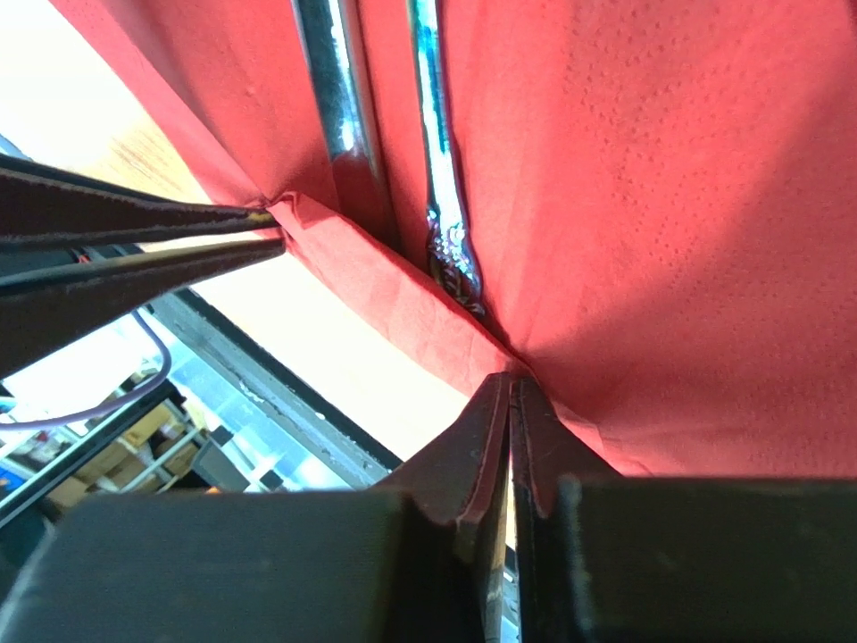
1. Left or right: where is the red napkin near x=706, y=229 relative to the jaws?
right
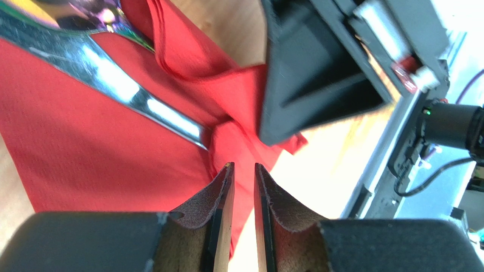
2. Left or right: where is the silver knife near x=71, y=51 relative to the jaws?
left
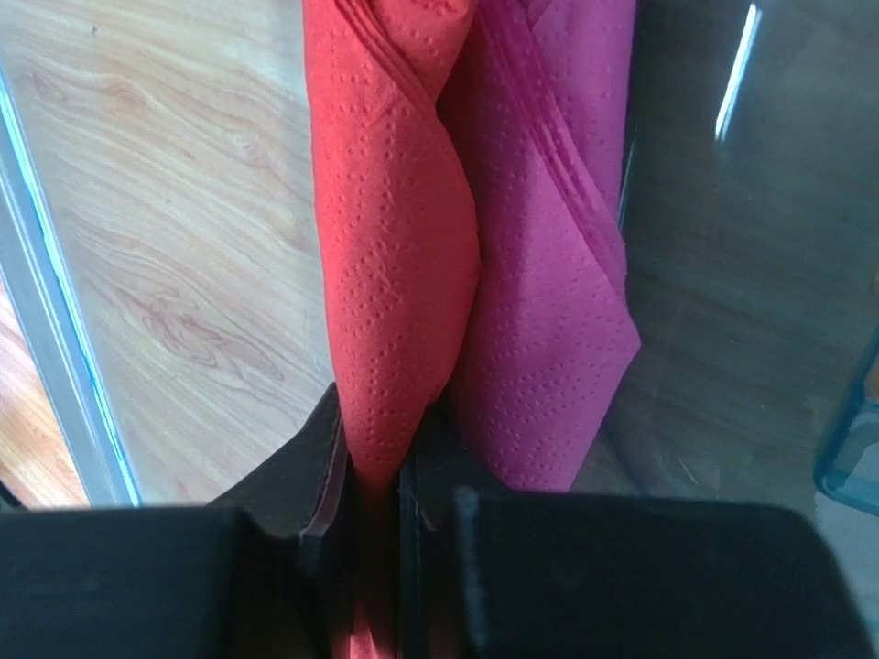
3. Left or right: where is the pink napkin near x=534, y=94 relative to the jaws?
right
